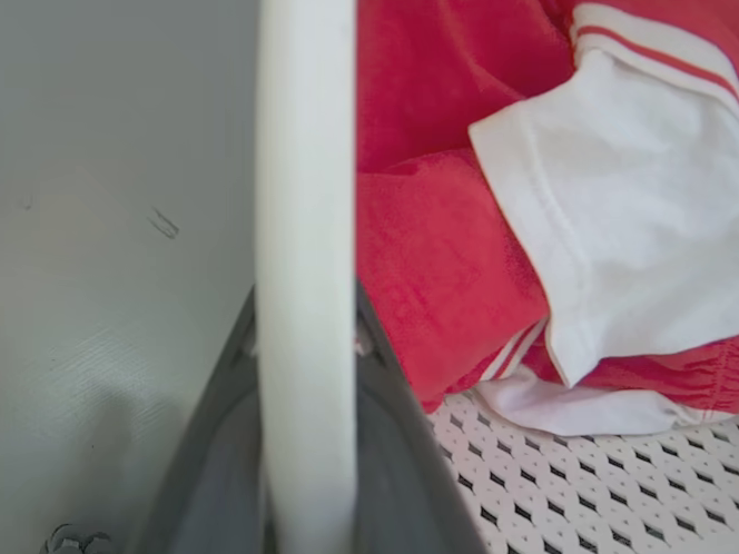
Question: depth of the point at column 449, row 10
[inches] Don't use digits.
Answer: Seven inches.

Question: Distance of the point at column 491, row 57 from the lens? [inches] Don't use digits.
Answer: Seven inches.

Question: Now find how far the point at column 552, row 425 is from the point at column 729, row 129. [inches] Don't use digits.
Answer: Four inches.

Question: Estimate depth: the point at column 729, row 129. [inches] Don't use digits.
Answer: Six inches.

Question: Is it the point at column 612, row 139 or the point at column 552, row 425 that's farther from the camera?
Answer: The point at column 552, row 425.

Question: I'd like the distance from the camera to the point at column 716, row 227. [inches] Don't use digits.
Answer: Seven inches.

